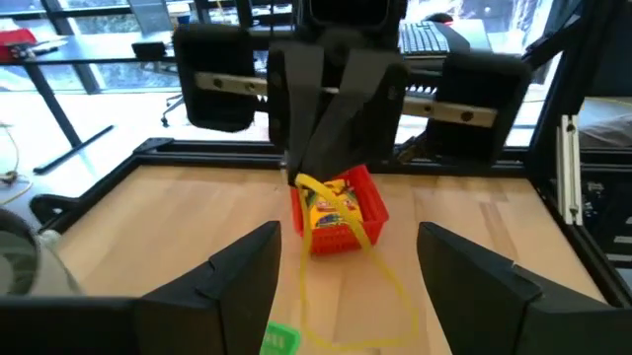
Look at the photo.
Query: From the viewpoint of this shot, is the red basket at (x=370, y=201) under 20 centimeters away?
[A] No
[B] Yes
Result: [A]
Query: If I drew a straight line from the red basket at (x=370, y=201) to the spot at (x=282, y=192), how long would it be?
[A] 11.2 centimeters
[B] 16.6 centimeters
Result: [B]
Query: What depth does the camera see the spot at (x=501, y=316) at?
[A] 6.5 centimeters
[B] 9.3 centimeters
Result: [A]
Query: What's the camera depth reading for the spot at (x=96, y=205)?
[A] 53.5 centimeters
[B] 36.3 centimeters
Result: [A]
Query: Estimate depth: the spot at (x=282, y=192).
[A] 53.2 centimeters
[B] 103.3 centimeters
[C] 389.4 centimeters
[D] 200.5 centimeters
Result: [A]
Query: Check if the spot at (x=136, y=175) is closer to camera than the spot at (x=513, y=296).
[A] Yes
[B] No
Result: [B]
